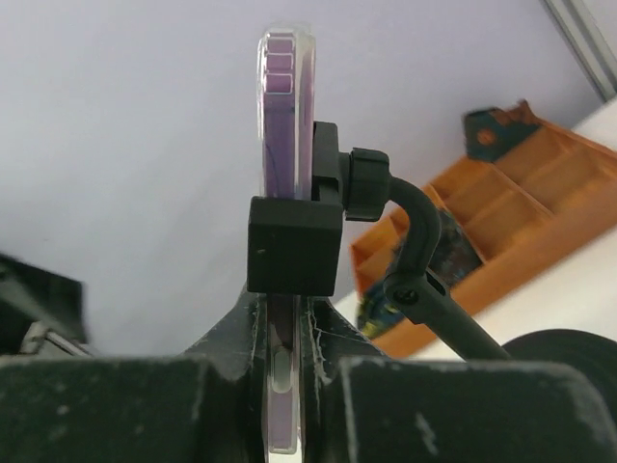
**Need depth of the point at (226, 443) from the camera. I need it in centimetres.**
Around 4.1 centimetres.

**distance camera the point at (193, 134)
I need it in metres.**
Somewhere near 0.659 metres.

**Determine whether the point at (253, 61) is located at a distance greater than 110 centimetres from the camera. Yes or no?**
no

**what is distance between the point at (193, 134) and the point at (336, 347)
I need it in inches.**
About 24.9 inches.

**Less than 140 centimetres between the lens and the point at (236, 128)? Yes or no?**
yes

